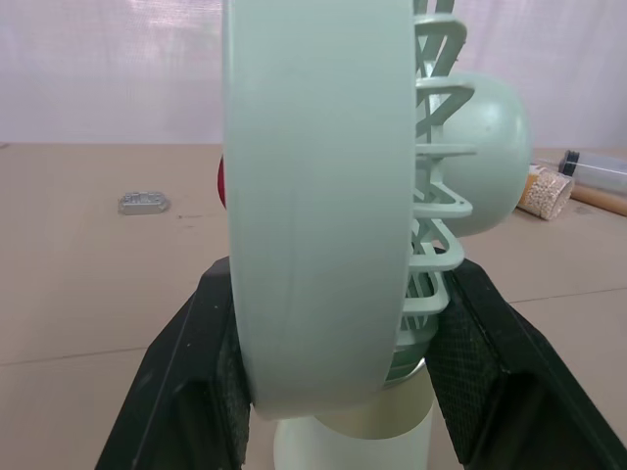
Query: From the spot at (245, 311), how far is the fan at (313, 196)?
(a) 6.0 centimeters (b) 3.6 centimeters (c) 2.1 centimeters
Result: (c)
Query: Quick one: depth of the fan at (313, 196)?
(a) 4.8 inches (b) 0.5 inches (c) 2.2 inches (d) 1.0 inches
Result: (c)
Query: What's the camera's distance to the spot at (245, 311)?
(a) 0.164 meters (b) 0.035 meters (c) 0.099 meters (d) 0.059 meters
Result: (d)
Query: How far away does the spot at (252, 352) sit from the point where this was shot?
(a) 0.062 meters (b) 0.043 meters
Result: (a)
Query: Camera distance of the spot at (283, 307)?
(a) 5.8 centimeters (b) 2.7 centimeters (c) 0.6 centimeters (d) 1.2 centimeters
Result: (a)
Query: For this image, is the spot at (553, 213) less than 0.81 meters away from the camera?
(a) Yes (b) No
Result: (a)
